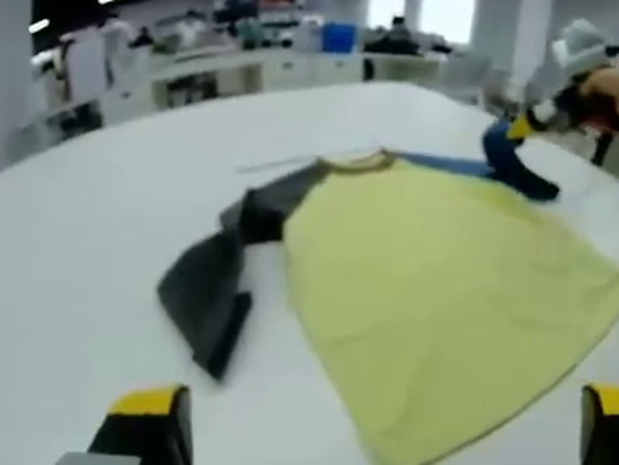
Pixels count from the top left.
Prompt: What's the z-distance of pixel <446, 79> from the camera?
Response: Maybe 2.193 meters.

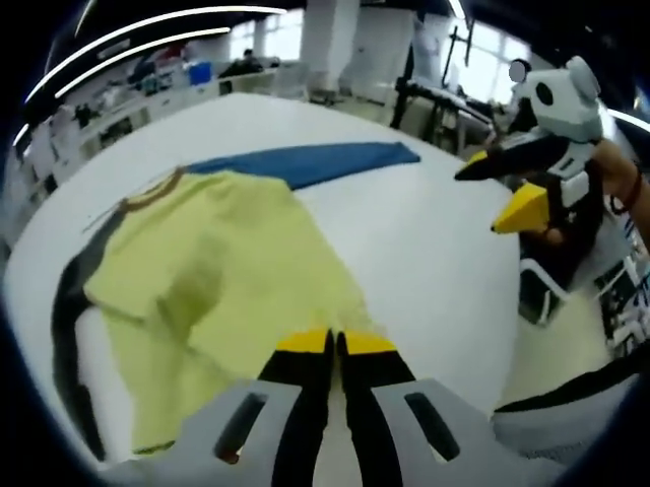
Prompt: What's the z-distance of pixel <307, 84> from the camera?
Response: Maybe 2.037 meters.

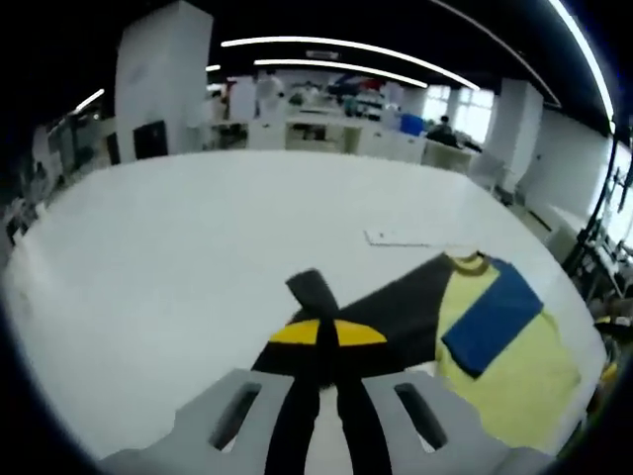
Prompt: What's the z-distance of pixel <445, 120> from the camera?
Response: Maybe 3.633 meters.

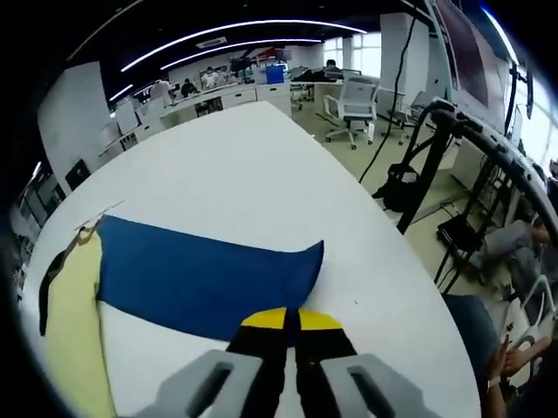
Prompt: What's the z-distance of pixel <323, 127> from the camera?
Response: Maybe 2.430 meters.

